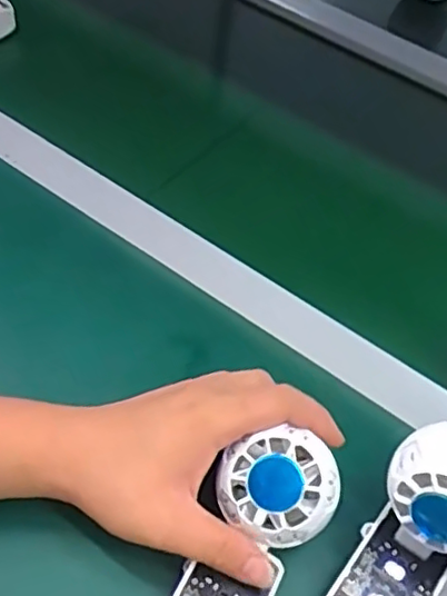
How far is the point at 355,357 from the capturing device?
0.469 meters

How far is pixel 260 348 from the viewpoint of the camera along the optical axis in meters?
0.465

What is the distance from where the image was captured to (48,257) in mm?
501

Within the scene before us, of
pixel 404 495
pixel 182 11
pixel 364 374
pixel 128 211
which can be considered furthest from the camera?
pixel 182 11

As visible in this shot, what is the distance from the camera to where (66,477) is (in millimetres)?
333

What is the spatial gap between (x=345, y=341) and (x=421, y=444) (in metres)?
0.146

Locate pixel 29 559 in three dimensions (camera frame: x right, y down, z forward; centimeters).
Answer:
(-10.4, 14.1, 35.7)

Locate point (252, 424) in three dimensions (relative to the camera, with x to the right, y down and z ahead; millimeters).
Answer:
(15, 65, 347)

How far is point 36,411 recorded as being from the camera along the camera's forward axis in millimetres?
357

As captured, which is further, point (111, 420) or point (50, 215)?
point (50, 215)

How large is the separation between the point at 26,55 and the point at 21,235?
0.267 meters

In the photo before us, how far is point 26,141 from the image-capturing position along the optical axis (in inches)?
21.86

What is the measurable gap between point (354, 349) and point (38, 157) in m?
0.287

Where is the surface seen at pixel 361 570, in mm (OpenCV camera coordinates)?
(72, 141, 351)

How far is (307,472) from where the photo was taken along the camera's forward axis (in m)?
0.344

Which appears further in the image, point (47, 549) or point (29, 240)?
point (29, 240)

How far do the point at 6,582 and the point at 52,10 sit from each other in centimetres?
70.8

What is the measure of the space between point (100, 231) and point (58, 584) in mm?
240

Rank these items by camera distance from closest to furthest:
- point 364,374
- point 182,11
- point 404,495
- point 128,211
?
point 404,495 < point 364,374 < point 128,211 < point 182,11

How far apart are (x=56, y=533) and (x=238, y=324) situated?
18.3 cm

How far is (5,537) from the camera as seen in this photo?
0.360m

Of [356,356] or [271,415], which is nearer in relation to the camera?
[271,415]

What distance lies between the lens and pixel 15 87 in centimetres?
72.1
